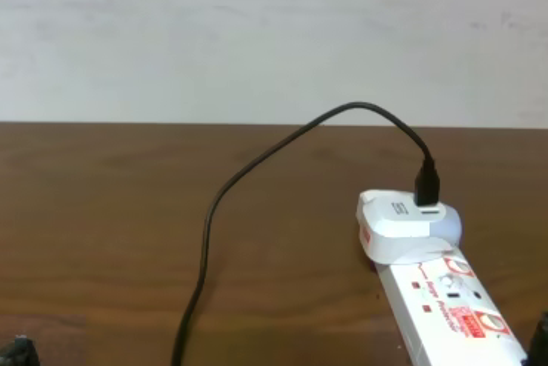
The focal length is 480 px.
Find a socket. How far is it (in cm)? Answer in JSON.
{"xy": [440, 316], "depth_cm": 29.8}
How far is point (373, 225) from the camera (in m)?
0.338
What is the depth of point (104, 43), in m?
0.560
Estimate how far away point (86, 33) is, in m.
0.553
